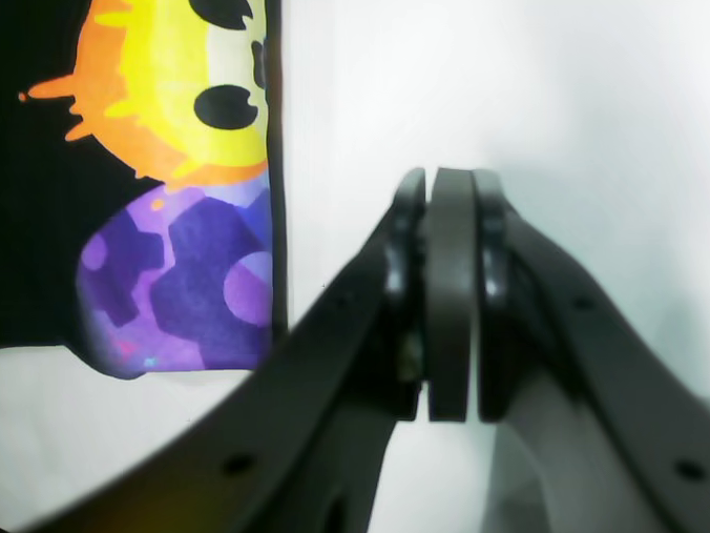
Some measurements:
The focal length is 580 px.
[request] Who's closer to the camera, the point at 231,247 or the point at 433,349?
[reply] point at 433,349
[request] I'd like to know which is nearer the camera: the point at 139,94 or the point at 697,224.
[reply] point at 697,224
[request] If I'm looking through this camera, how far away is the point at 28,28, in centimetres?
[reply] 25.8
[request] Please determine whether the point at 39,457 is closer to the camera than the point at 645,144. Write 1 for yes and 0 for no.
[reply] 0
